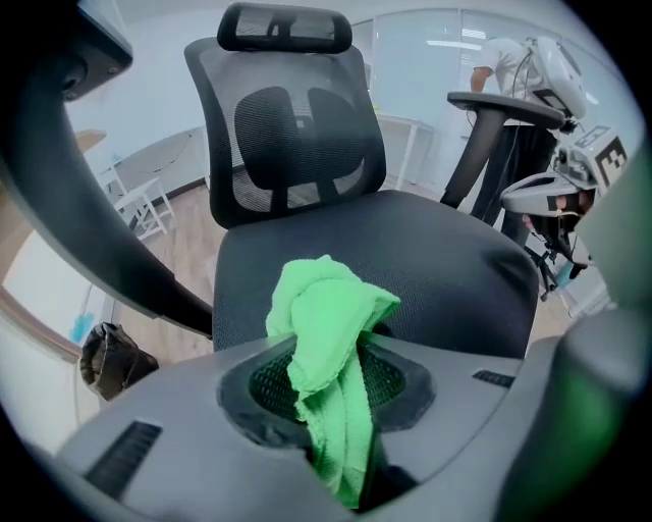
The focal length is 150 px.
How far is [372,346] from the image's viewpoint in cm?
8.3

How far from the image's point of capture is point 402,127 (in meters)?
1.58

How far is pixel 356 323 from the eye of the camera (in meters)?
0.09

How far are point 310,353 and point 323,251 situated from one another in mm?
152

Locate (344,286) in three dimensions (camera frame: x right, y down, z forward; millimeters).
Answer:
(14, 21, 103)

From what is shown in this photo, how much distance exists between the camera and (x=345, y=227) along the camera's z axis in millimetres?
264

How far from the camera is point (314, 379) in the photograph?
66 mm

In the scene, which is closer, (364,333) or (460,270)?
(364,333)

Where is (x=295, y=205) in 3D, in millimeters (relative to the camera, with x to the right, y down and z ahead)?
(-77, -135, 397)

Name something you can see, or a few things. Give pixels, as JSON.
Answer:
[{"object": "mesh backrest", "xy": [296, 134]}]

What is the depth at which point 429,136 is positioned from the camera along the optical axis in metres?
1.41

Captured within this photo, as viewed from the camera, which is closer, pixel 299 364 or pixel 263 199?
pixel 299 364

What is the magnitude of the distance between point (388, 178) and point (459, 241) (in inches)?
81.16

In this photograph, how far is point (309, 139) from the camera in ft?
1.02

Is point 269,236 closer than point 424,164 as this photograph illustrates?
Yes

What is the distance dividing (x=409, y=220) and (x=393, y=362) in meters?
0.27

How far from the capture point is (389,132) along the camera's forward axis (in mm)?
1761

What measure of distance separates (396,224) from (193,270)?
111.4cm
